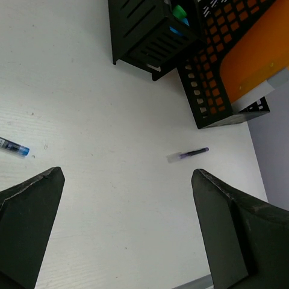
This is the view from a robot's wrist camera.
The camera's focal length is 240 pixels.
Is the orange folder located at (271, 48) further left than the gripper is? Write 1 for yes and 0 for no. 0
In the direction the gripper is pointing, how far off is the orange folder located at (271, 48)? 33.9 cm.
